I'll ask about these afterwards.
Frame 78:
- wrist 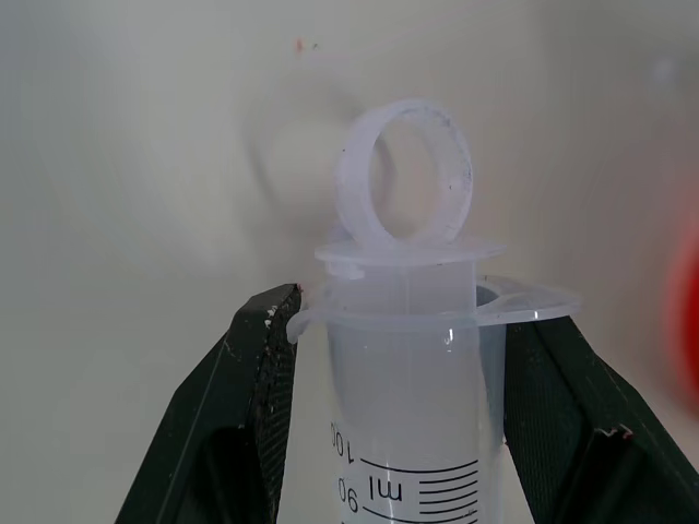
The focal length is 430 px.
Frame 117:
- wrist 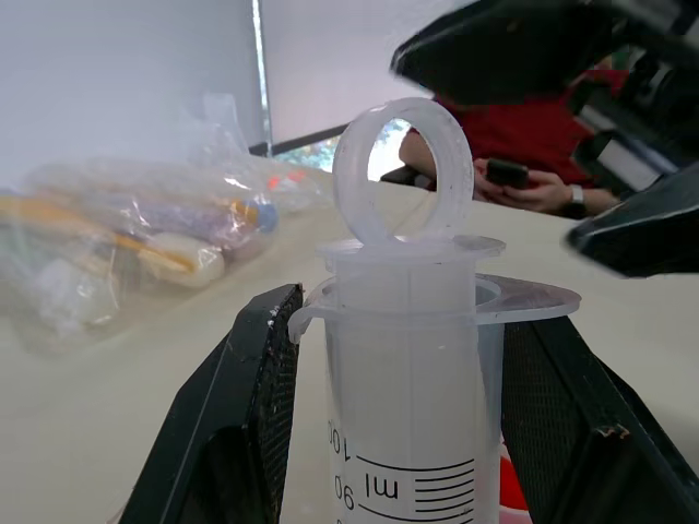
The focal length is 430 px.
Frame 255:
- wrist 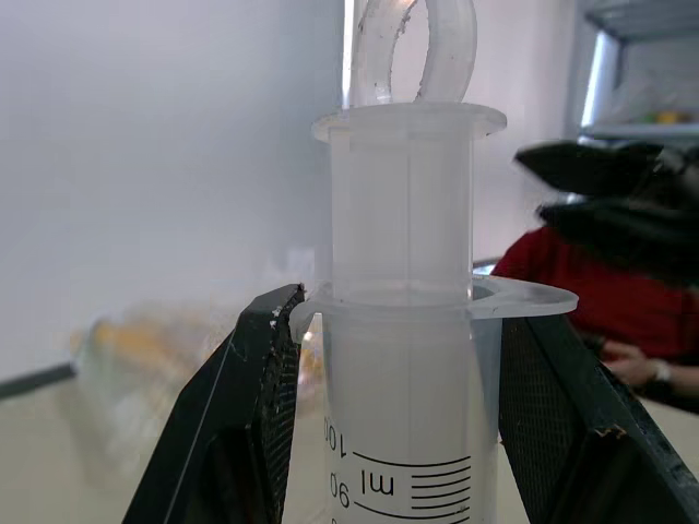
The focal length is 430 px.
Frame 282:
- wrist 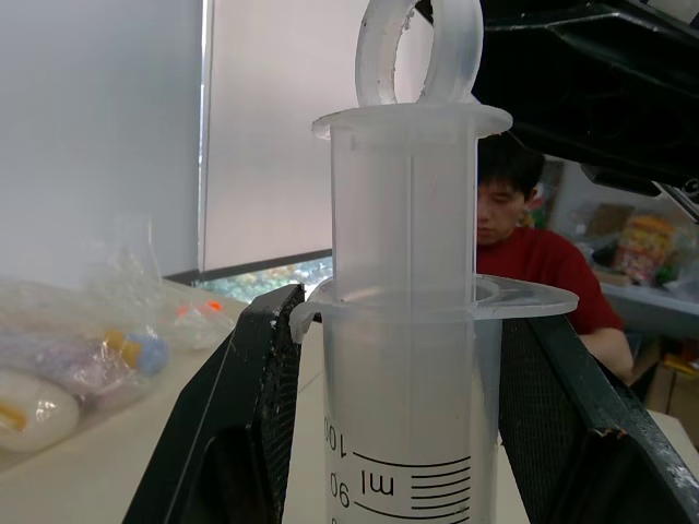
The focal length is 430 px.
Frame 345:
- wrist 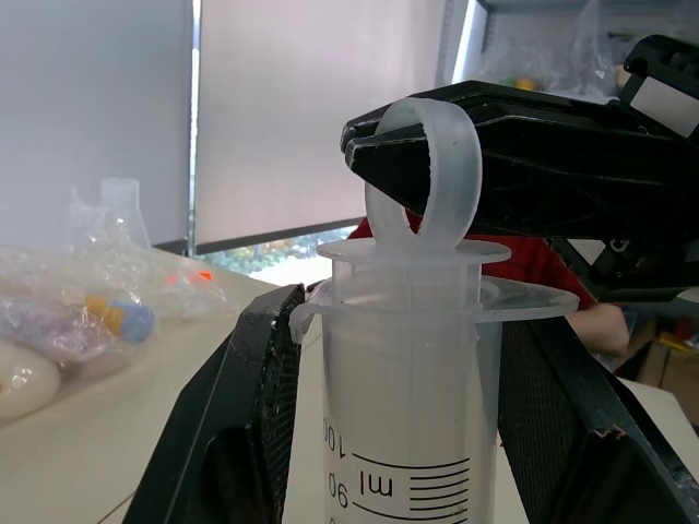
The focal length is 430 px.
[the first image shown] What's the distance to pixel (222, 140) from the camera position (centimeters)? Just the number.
10.8

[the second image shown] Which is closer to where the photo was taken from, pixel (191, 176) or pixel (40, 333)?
pixel (40, 333)

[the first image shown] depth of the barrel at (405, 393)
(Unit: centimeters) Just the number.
7.6

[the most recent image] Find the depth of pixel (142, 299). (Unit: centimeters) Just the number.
41.0

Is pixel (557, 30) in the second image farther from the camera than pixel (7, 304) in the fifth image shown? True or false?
false

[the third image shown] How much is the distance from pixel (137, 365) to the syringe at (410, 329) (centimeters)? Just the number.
40.8

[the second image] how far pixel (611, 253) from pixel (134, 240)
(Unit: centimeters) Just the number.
40.8

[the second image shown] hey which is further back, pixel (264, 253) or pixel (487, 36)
pixel (264, 253)

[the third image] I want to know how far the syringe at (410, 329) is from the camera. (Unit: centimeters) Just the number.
7.6

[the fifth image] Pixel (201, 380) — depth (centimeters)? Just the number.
6.8

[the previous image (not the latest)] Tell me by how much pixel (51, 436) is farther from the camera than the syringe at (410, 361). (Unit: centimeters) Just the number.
22.8

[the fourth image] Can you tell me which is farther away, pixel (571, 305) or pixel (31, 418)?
pixel (31, 418)

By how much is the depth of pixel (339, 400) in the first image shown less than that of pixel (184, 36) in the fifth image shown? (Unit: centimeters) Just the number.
71.4

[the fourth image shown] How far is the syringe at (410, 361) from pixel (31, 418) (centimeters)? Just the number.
33.1

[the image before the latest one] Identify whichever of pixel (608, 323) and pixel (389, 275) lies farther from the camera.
pixel (608, 323)

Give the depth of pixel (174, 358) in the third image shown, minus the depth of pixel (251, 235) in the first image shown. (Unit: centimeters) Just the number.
31.0

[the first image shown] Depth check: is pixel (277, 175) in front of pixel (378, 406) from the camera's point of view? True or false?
false

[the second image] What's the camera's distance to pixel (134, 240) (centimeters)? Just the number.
39.6

